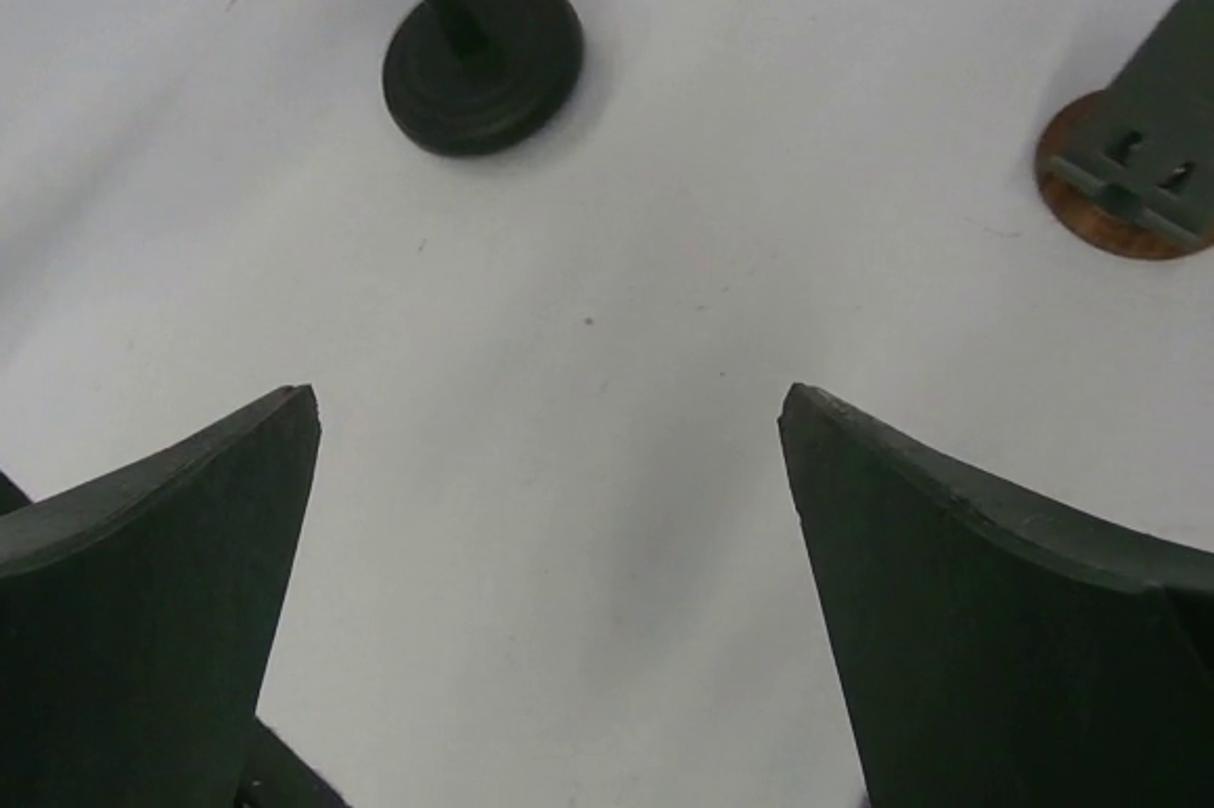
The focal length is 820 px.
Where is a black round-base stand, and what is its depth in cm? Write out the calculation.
Pixel: (471, 101)
Endpoints: (396, 122), (570, 6)
Apparent span = √((570 − 396)² + (122 − 6)²) = 209 px
Physical span ≈ 11.9 cm
Distance from the camera = focal length × physical span / apparent span = 820 × 11.9 / 209 = 46.7 cm
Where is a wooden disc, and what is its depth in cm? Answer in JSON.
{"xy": [1081, 216], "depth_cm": 39.2}
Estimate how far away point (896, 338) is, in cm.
39.5
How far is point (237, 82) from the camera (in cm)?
52.3
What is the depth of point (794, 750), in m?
0.34
